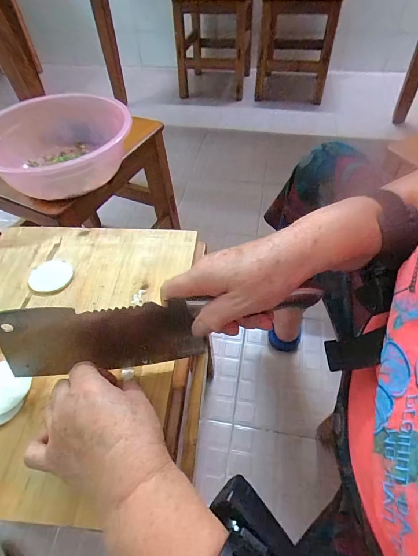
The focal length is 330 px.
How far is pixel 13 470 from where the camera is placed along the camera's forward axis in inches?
11.59

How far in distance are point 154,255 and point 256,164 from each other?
3.683ft

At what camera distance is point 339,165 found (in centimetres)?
50.2

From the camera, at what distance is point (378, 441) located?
221 mm

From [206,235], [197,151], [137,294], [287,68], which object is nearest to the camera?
[137,294]

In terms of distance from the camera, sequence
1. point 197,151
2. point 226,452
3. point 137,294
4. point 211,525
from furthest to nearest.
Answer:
point 197,151
point 226,452
point 137,294
point 211,525

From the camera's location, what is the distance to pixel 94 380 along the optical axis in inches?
10.39

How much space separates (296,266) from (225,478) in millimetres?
576

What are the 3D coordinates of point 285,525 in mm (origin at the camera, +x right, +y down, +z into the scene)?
(139, 452, 594)

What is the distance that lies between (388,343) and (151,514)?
0.653 ft

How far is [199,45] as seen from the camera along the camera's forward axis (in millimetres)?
2191

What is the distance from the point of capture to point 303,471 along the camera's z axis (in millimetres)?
663

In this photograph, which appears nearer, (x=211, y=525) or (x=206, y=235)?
(x=211, y=525)

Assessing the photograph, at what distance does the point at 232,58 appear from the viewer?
6.196 feet

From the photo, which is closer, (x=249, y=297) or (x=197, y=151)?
(x=249, y=297)

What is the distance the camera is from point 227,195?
4.223 feet

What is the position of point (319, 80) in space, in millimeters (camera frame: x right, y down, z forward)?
(687, -1226, 2016)

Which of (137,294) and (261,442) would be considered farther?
(261,442)

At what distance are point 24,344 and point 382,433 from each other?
299 mm

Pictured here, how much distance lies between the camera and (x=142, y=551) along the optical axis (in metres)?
0.186

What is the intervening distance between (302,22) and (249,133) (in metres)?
0.968

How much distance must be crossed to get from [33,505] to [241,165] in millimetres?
1367

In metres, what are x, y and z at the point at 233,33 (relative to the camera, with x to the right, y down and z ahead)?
(0.156, -1.585, 2.107)
